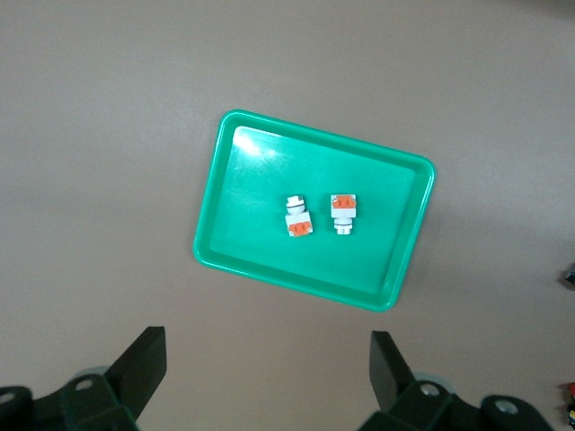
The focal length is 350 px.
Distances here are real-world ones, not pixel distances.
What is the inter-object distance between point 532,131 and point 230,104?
0.47m

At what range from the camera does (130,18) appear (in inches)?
21.13

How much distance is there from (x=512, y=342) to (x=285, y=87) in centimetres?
56.4

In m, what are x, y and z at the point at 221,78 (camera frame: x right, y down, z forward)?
(-0.108, -0.220, 0.543)

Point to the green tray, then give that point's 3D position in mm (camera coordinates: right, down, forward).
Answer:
[261, 242], at (-47, 39, 580)

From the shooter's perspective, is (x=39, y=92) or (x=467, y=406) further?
(x=39, y=92)

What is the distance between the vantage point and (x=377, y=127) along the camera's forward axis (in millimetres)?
541

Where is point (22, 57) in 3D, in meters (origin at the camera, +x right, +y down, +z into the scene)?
(-0.428, -0.260, 0.554)

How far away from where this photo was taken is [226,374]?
619mm

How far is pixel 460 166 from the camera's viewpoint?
0.54 meters

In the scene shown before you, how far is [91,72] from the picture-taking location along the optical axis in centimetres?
55.2

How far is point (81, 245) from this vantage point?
0.60m

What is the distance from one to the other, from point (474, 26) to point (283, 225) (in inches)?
16.39

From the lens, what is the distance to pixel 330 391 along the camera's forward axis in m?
0.61

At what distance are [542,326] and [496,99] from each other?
0.38m

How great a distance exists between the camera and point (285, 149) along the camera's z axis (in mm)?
555

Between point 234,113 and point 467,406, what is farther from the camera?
point 234,113

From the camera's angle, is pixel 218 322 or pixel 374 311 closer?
pixel 374 311
